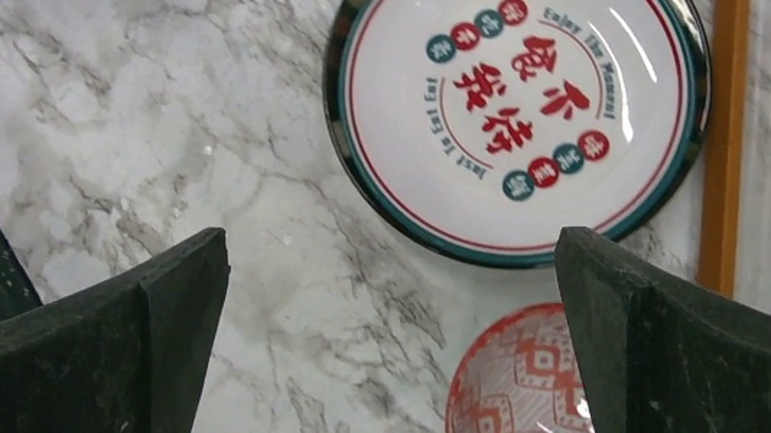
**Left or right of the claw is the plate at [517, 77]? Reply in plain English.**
right

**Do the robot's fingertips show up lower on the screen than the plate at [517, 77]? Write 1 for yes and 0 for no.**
1

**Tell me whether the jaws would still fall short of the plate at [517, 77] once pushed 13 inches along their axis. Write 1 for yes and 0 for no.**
0

